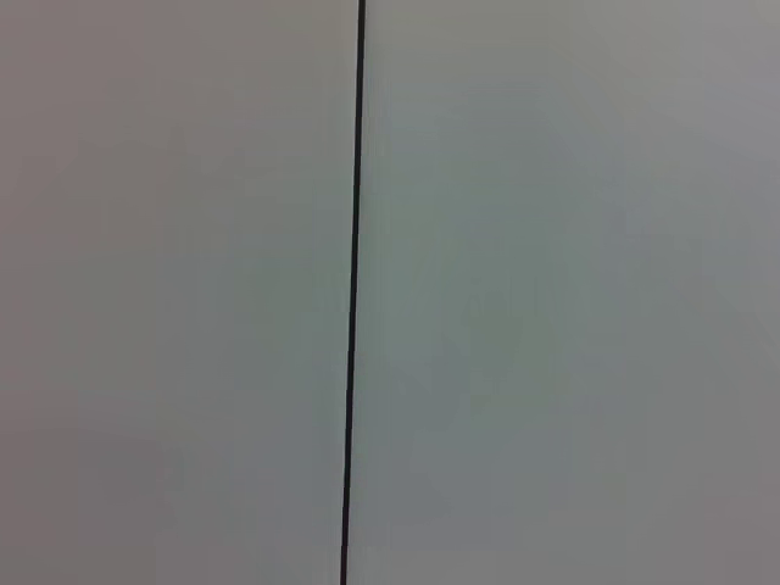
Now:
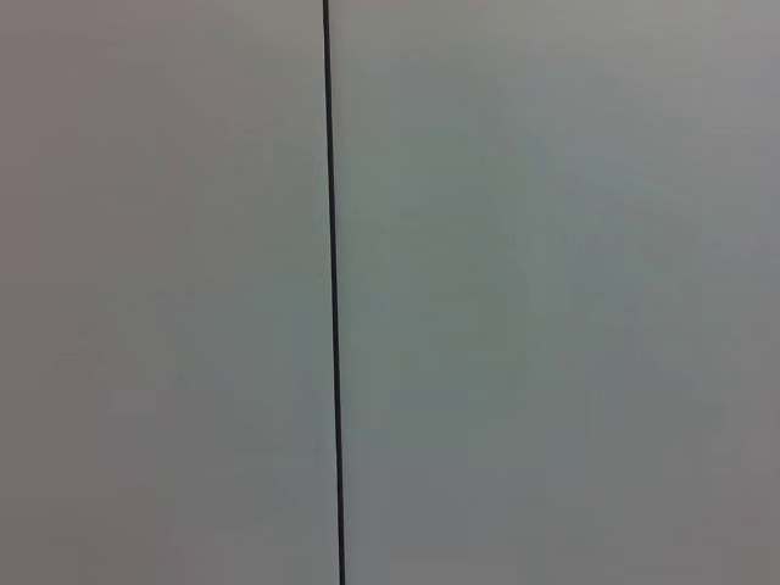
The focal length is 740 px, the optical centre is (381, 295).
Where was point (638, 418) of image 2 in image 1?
[687, 421]
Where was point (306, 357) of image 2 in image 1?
[318, 334]
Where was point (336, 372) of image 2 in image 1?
[352, 351]
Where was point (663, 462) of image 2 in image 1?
[711, 471]
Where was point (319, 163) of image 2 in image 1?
[344, 113]
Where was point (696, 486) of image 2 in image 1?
[745, 499]
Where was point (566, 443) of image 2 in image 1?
[602, 443]
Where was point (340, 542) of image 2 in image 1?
[346, 533]
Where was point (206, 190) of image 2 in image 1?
[214, 140]
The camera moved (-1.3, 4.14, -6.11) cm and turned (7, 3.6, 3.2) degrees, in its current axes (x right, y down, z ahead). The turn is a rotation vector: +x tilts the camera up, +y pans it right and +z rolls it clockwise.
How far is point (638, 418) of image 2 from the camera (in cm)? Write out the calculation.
In image 1: (687, 421)
Lens distortion: small
With the camera's turn undone = (687, 421) rotated by (-7, -3.6, -3.2) degrees = (650, 496)
Shift in y = 496 − 418 = 78 px
Pixels from centre = 496 − 295 = 201 px
Depth = (focal length × move down − pixels from centre × move ahead) / shift = (740 × 4.14 − 201 × (-6.11)) / 78 = (3063.6 − (-1228.11)) / 78 = 4291.71 / 78 = 55.0 cm
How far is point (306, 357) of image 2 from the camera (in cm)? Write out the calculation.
In image 1: (318, 334)
Lens distortion: small
With the camera's turn undone = (318, 334) rotated by (-7, -3.6, -3.2) degrees = (274, 431)
Shift in y = 431 − 357 = 74 px
Pixels from centre = 431 − 295 = 136 px
Depth = (focal length × move down − pixels from centre × move ahead) / shift = (740 × 4.14 − 136 × (-6.11)) / 74 = (3063.6 − (-830.96)) / 74 = 3894.56 / 74 = 52.6 cm
